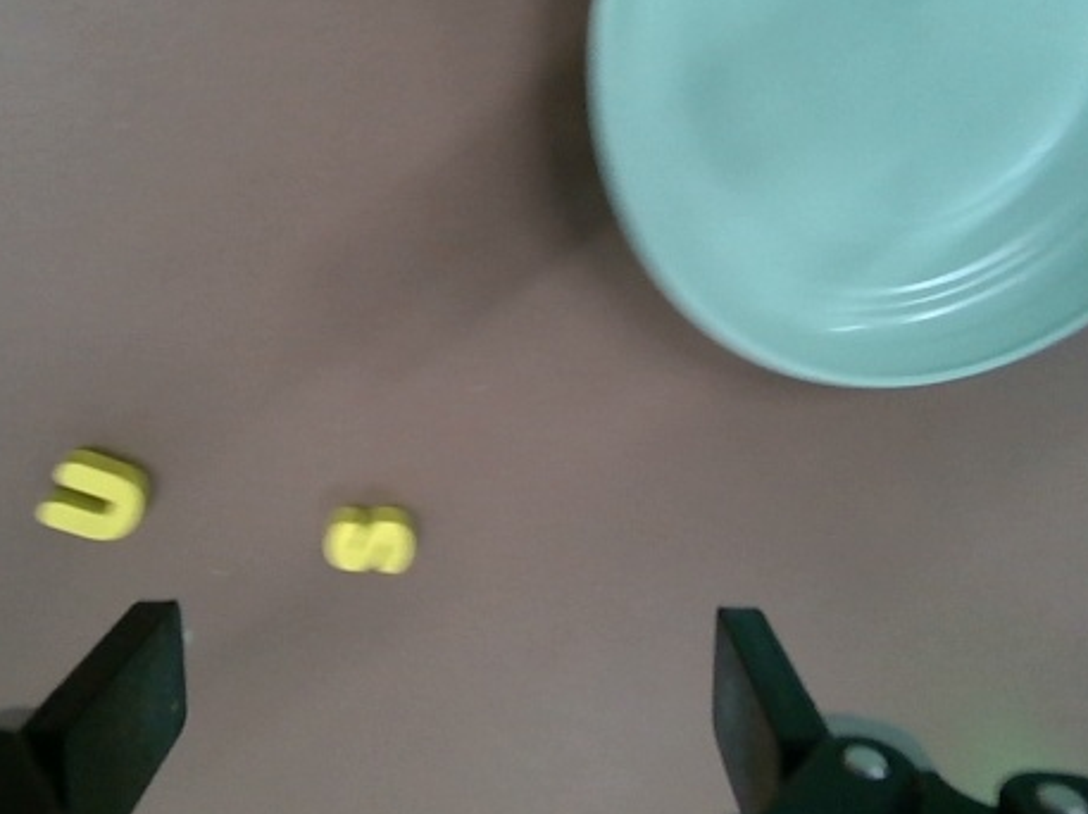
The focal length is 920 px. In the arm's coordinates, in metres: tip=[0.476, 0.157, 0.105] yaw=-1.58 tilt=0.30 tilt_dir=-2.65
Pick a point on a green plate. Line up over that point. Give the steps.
Green plate: pixel (910, 117)
Spot straight below the gripper: (418, 360)
Error right in the image ≈ 0.140 m
Error up in the image ≈ 0.066 m
Image right, in the arm's axes = (cos(yaw), sin(yaw)) = (cos(-1.58), sin(-1.58)) = (-0.009, -1.000)
Image up, in the arm's axes = (-sin(yaw), cos(yaw)) = (1.000, -0.009)
Move = error right × image right + error up × image up = 0.140 × (-0.009, -1.000) + 0.066 × (1.000, -0.009) = (0.065, -0.141) m
Target = tip + move = (0.476, 0.157) + (0.065, -0.141) = (0.541, 0.016) m
Length of the move = √(0.065² + (-0.141)²) = 0.155 m
Lined up to begin with (within 0.02 m)? 0.155 ≥ 0.02, so no
